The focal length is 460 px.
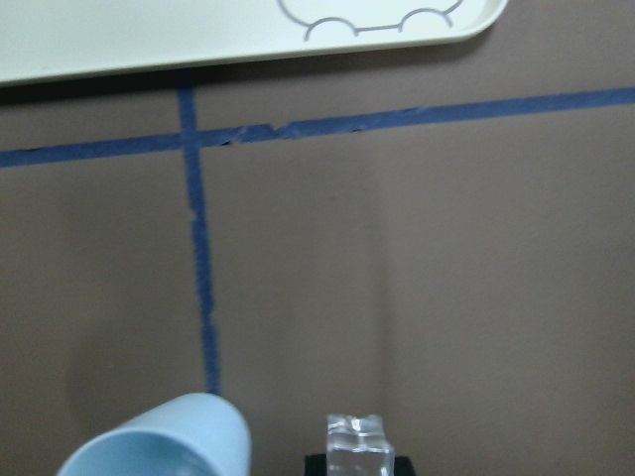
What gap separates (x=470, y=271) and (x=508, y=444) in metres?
0.10

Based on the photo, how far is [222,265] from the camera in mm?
265

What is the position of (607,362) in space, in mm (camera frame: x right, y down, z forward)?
(162, 71, 256)

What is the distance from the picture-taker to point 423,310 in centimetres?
26.0

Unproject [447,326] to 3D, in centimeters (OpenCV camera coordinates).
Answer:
(7.3, 5.1, 25.9)

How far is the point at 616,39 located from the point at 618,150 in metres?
0.06

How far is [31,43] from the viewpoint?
0.27 m

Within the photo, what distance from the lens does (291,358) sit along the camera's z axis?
0.858 ft

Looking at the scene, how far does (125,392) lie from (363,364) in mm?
138

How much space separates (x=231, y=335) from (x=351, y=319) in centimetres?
6.9

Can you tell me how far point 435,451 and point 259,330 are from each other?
0.12 m

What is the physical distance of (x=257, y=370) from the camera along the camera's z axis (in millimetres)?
262

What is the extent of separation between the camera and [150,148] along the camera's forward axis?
10.56 inches

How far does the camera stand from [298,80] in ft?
0.87

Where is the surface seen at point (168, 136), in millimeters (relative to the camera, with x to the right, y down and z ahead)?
(-88, -59, 268)

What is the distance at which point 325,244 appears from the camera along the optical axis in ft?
0.86

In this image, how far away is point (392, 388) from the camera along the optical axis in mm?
259

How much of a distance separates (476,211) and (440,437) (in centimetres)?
12.9
